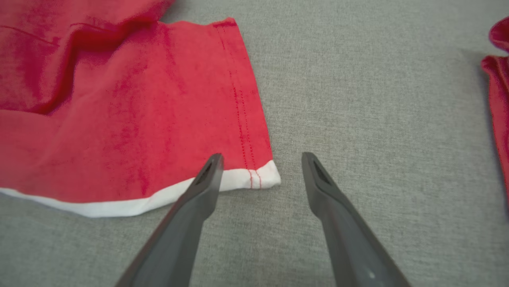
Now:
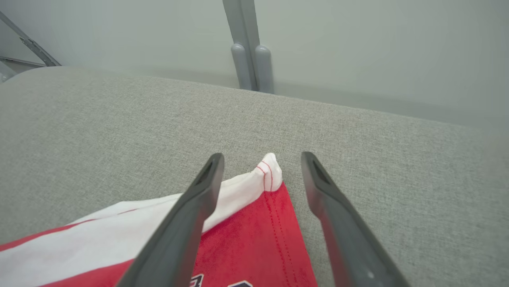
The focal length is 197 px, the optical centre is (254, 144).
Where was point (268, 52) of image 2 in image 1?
out of view
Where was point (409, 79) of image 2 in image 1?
out of view
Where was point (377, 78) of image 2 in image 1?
out of view
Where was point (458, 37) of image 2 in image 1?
out of view
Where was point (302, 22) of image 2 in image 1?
out of view
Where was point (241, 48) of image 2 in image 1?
out of view
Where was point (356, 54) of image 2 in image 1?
out of view
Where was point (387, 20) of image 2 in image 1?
out of view
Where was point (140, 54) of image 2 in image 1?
out of view
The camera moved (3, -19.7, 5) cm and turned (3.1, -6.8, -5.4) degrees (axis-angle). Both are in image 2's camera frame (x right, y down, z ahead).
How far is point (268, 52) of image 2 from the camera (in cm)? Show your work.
In image 1: out of view, so can't triangulate
Depth ~ 47.7 cm
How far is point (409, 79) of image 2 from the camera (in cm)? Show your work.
In image 1: out of view, so can't triangulate
Depth ~ 40.8 cm
